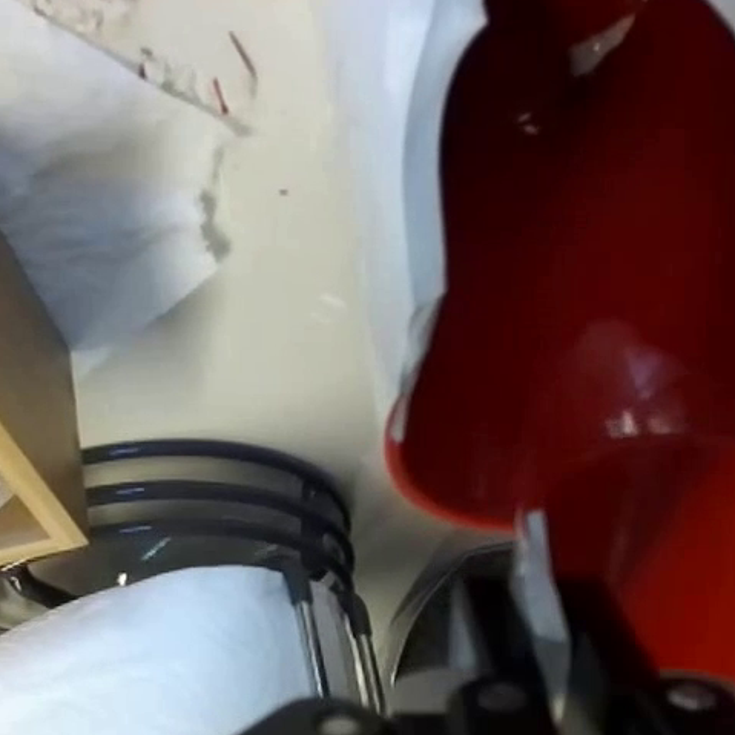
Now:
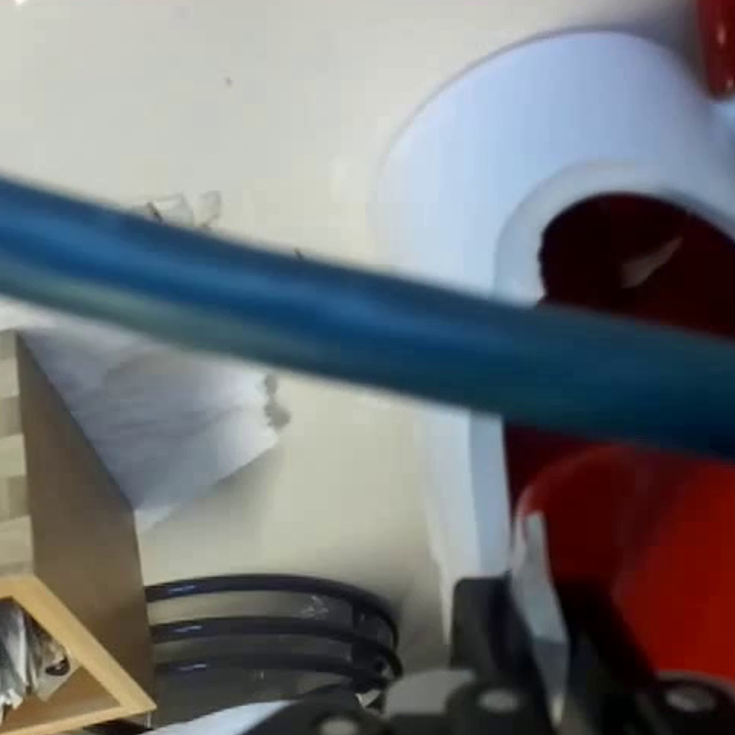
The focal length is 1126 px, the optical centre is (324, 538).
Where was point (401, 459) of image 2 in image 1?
[348, 306]
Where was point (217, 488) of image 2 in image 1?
[156, 328]
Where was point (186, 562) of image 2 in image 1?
[126, 419]
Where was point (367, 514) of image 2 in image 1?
[315, 373]
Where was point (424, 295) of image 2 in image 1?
moved
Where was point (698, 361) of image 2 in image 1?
moved
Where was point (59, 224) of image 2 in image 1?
moved
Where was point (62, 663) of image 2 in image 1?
out of view
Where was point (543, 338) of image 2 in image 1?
moved
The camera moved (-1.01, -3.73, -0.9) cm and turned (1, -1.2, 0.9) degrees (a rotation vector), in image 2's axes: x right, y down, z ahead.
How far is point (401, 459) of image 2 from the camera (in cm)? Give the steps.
In image 1: (348, 306)
Lens distortion: small
Without the rotation = (348, 306) rotated by (-1, 1.2, -0.9) degrees = (368, 326)
Parallax in y = 326 − 459 = -133 px
Pixels from centre = 326 − 538 = -212 px
Depth = (focal length × move down − pixels from centre × move ahead) ÷ parallax = (1126 × (-3.73) − (-212) × (-0.9)) ÷ (-133) = (-4199.98 − 190.8) ÷ (-133) = -4390.78 ÷ (-133) = 33.0 cm
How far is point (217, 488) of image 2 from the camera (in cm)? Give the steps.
In image 1: (156, 328)
Lens distortion: small
Without the rotation = (156, 328) rotated by (-1, 1.2, -0.9) degrees = (177, 351)
Parallax in y = 351 − 488 = -137 px
Pixels from centre = 351 − 538 = -187 px
Depth = (focal length × move down − pixels from centre × move ahead) ÷ parallax = (1126 × (-3.73) − (-187) × (-0.9)) ÷ (-137) = (-4199.98 − 168.3) ÷ (-137) = -4368.28 ÷ (-137) = 31.9 cm
